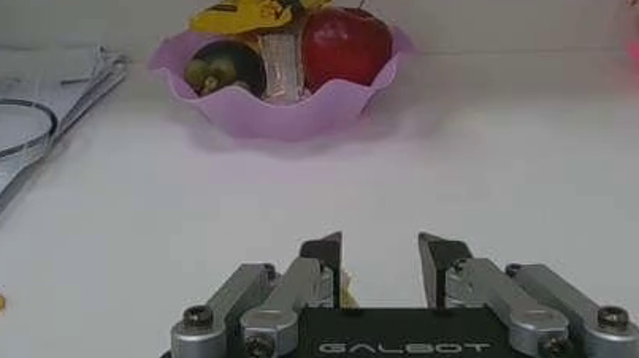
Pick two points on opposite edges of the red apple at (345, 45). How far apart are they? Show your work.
Real size ≈ 7.6 cm
Endpoints: (301, 51), (392, 40)
Size in the image = √((392 − 301)² + (51 − 40)²) = 92 px
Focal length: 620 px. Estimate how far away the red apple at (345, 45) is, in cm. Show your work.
Depth = focal length × real size / size in the image = 620 × 7.6 / 92 = 51.2 cm
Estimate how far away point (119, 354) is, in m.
0.307
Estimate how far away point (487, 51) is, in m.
0.651
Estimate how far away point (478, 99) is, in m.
0.552
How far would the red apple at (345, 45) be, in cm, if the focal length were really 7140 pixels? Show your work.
Depth = focal length × real size / size in the image = 7140 × 7.6 / 92 = 589.8 cm
